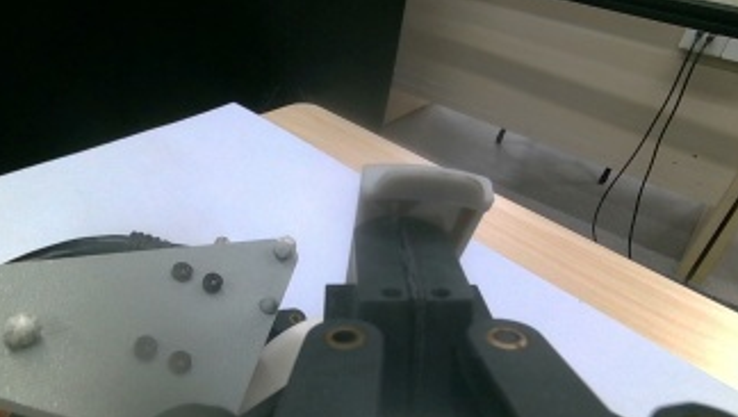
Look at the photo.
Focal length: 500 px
(1) Any idea how far the spot at x=340, y=64 is from the spot at x=37, y=121?
A) 1104mm
B) 433mm
C) 691mm
D) 271mm
Solution: C)
(2) Where along the depth axis is the spot at x=37, y=121, counting from the camera?
A) 393mm
B) 658mm
Solution: B)
(3) is the spot at x=340, y=64 nearer to camera compared to the spot at x=572, y=135
A) No
B) Yes
Solution: B)
(4) Under 4000mm from the camera, the spot at x=711, y=274?
A) Yes
B) No
Solution: A)
(5) Estimate the distance that separates the spot at x=609, y=374 and the spot at x=711, y=274.
A) 1438mm
B) 2971mm
C) 1000mm
D) 2067mm
Solution: A)
(6) In this picture, how far from the camera is the spot at x=58, y=377?
A) 79mm
B) 48mm
Solution: A)
(7) Which sits further from the lens, the spot at x=142, y=124 or the spot at x=609, y=374?
A) the spot at x=142, y=124
B) the spot at x=609, y=374
Solution: A)
(8) how far between the spot at x=572, y=135 and the spot at x=142, y=124
A) 343mm
B) 2026mm
C) 620mm
D) 1121mm
Solution: D)
